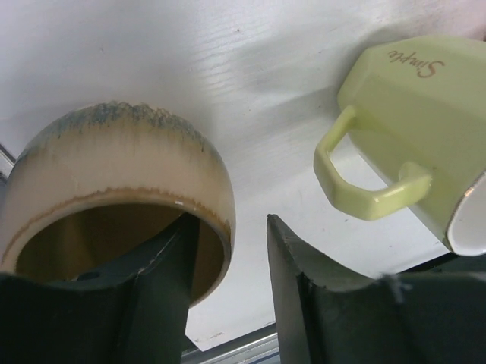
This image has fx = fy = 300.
Q: How far does the TCP still need to travel forward to reach the level of the mug at pixel (x=411, y=96), in m? Just the number.
A: 0.034
Q: What's the lateral misalignment of the mug at pixel (x=411, y=96) relative to the jaws, in m? Just the number. Count left as positive.
A: -0.080
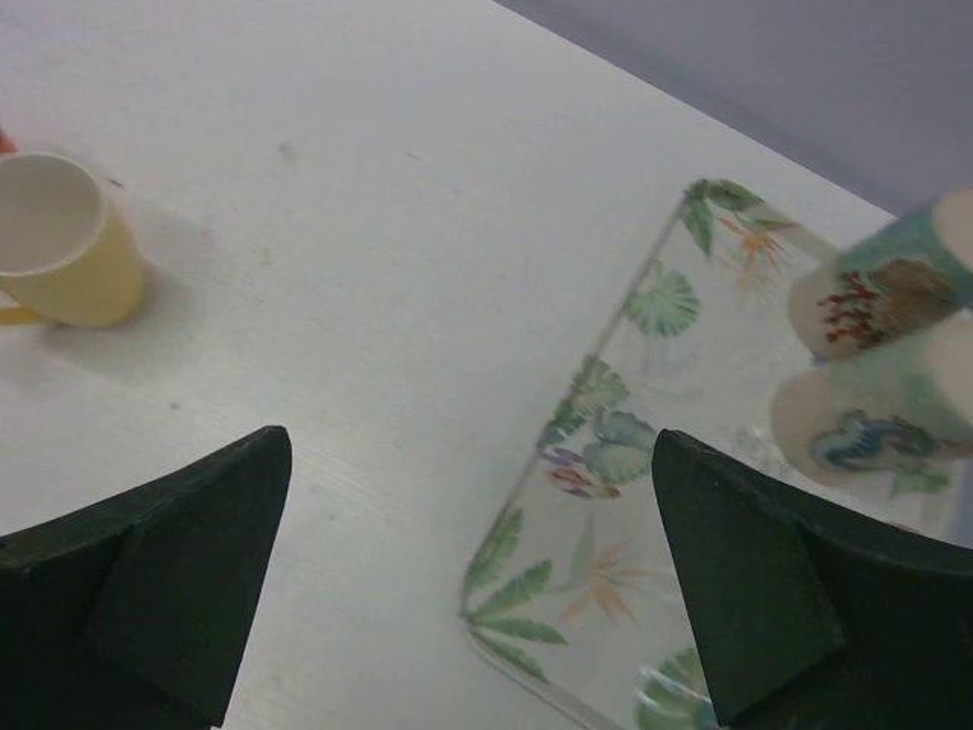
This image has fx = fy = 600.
Q: How far does the TCP still need to travel forward to reach the level of the patterned mug at pixel (x=903, y=280), in m? Just the number.
A: 0.229
Q: What's the lateral misalignment of the leaf-print tray at pixel (x=572, y=599) relative to the jaws, in m? Just the number. Count left as positive.
A: -0.063
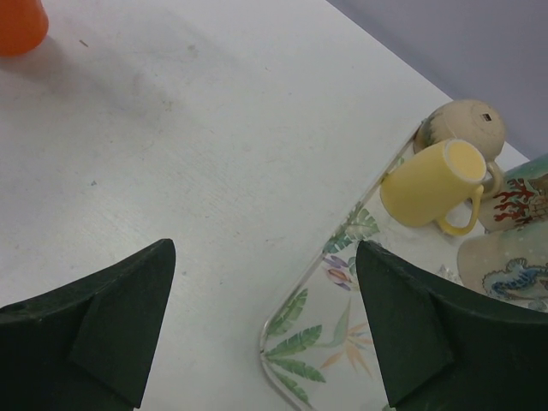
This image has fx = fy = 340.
Q: How far does the TCP still need to travel forward to reach the level of the orange mug at pixel (x=23, y=17), in m? Just the number.
A: 0.268
Q: What's the lateral misalignment of the yellow mug at pixel (x=443, y=175) relative to the jaws, in m? Just the number. Count left as positive.
A: -0.184
